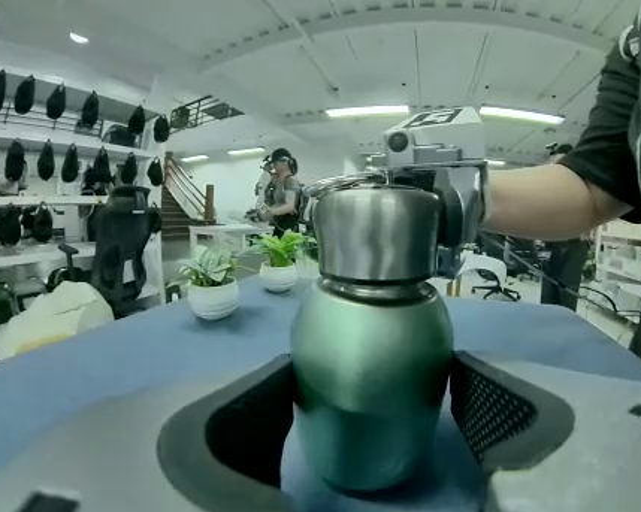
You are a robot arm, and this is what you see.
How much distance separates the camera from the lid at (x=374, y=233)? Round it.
~8cm
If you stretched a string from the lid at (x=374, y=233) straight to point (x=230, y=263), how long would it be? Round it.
~21cm
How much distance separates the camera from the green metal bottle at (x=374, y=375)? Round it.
~7cm
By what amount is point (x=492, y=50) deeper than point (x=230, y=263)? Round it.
~112cm
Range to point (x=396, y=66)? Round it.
~213cm
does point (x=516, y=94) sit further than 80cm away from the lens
Yep
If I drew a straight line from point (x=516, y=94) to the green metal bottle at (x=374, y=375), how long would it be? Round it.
~390cm
